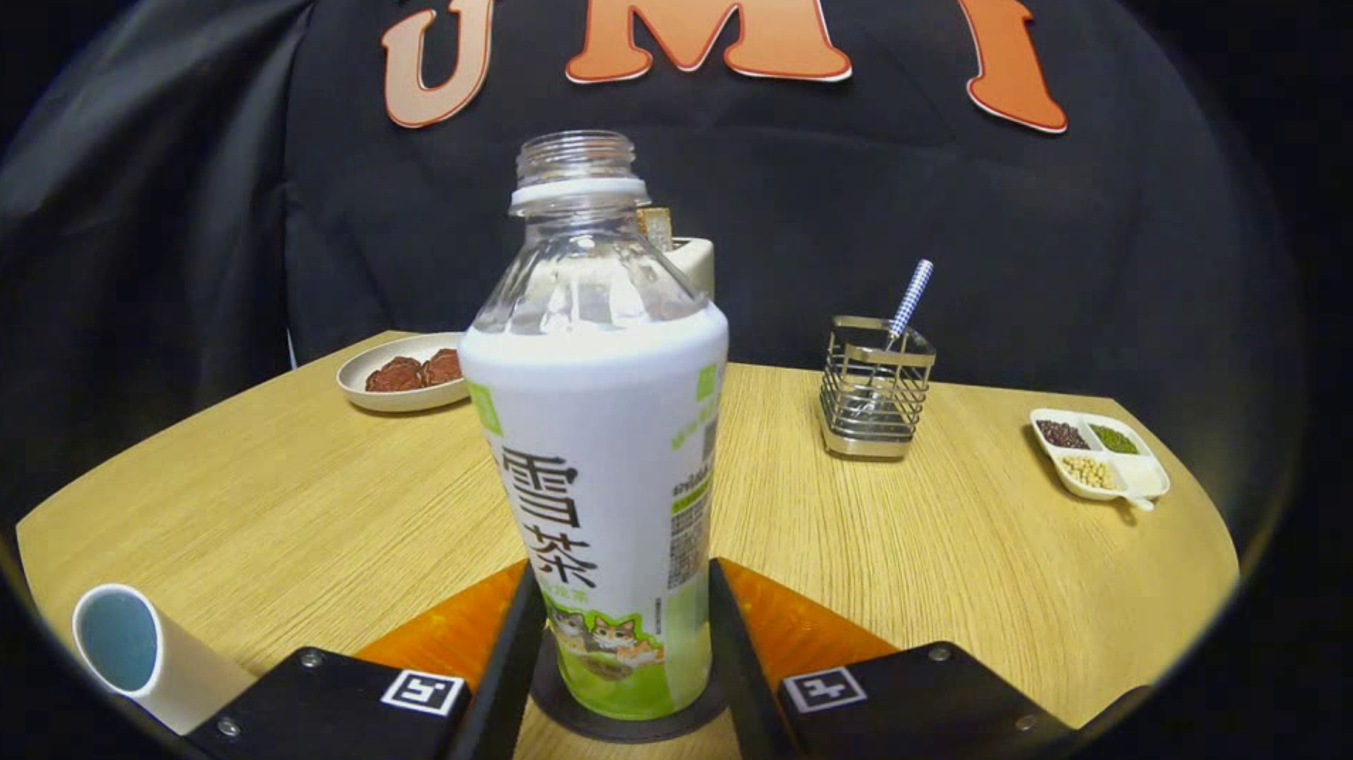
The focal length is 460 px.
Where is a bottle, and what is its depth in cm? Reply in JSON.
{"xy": [593, 349], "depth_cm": 7.5}
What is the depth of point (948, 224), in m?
0.377
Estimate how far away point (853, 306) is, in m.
0.463
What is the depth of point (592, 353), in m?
0.075
